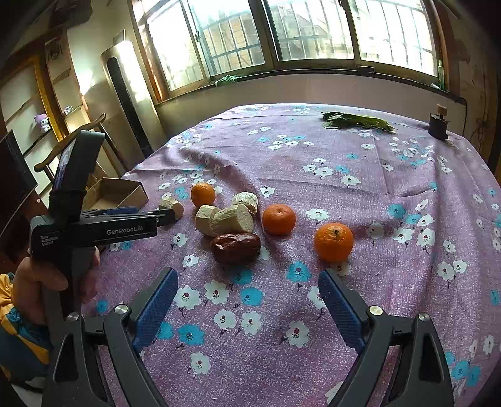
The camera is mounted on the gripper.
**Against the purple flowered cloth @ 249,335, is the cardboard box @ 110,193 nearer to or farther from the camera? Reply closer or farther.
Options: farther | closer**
farther

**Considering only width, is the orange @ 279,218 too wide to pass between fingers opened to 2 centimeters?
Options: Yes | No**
Yes

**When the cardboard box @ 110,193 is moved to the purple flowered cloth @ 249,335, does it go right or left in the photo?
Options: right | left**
right

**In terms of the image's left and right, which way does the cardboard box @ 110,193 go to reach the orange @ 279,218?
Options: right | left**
right

